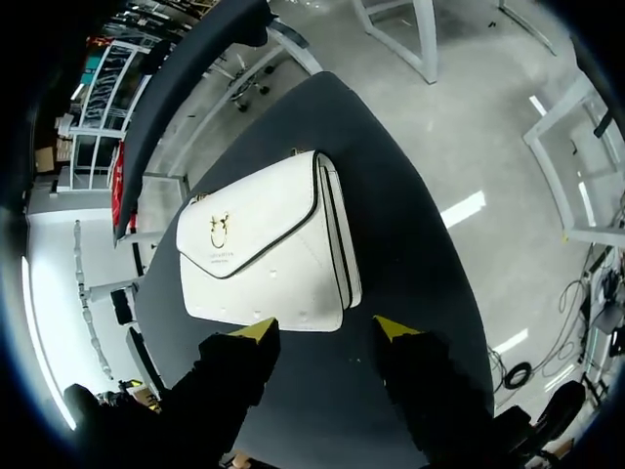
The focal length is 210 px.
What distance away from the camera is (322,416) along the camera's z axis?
0.694 feet

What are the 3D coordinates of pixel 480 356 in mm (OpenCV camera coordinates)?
(150, 109, 132)

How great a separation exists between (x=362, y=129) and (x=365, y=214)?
0.267 feet

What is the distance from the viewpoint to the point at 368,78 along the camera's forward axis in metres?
0.851

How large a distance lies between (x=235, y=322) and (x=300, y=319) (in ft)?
0.236

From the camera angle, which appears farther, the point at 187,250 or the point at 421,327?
the point at 187,250

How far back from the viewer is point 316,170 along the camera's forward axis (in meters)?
0.133

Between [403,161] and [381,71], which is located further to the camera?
[381,71]

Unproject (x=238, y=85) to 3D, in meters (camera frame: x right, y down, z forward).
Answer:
(-0.592, -1.090, 1.035)

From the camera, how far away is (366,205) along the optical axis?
0.574ft

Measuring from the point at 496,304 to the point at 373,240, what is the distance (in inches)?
38.05

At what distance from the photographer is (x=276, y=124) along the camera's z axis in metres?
0.210

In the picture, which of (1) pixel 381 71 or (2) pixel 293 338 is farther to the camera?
(1) pixel 381 71

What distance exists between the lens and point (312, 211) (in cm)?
12.9

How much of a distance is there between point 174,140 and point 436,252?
282.5 cm

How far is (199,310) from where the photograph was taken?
0.187 meters

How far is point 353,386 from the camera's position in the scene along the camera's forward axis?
190 millimetres

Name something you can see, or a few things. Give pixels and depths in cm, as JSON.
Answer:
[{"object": "bag", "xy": [265, 243], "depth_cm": 14.2}]
